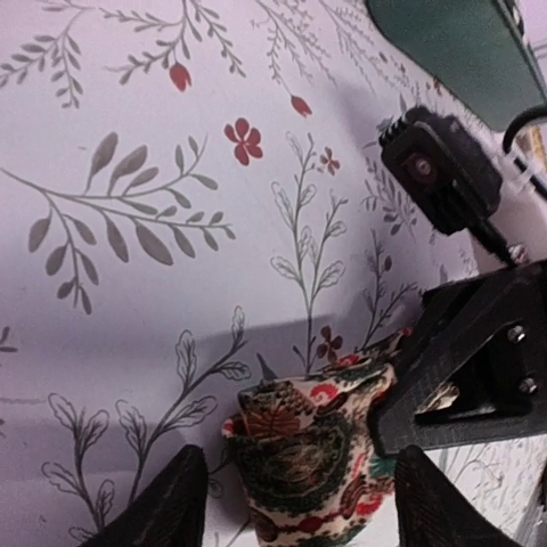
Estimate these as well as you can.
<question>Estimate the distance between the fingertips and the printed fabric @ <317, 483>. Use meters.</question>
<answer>0.007 meters.</answer>
